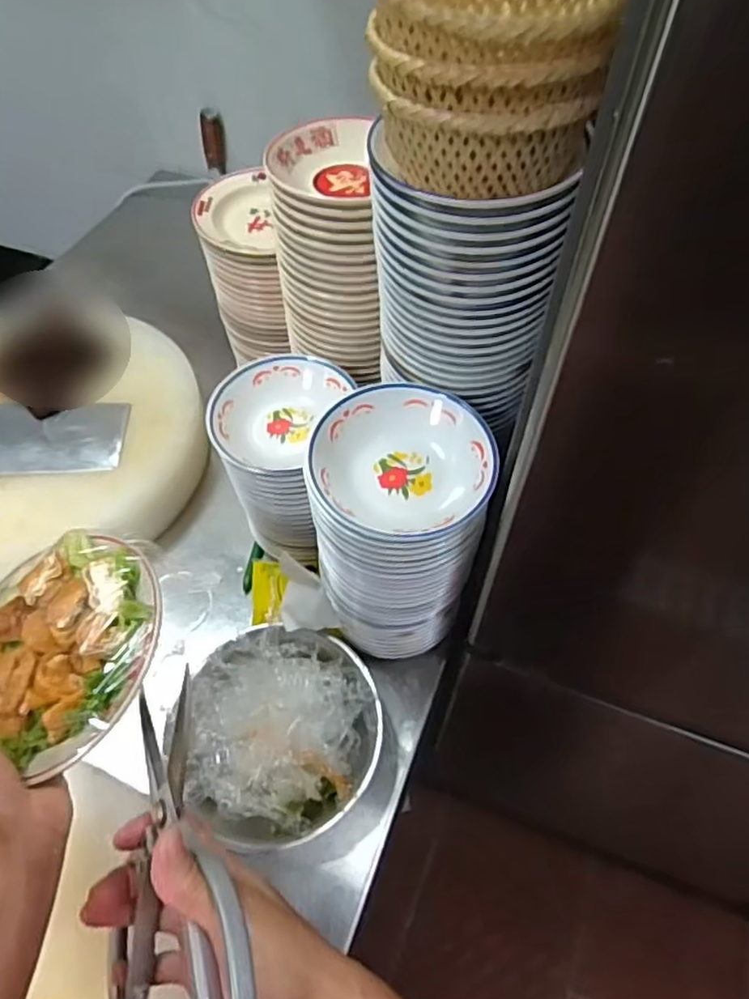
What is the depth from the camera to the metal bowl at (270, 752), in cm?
57.3
